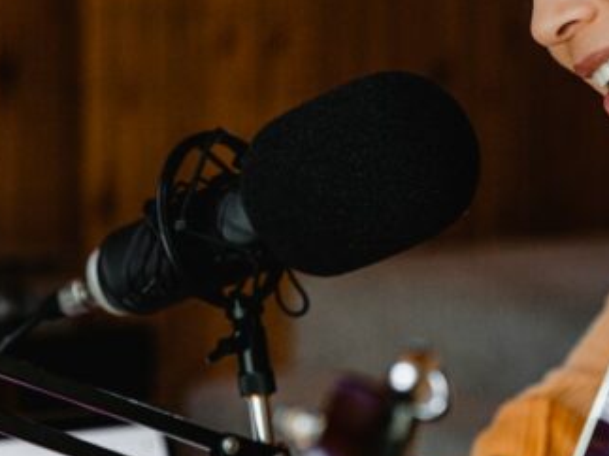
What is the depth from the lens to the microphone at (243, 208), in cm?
82.5
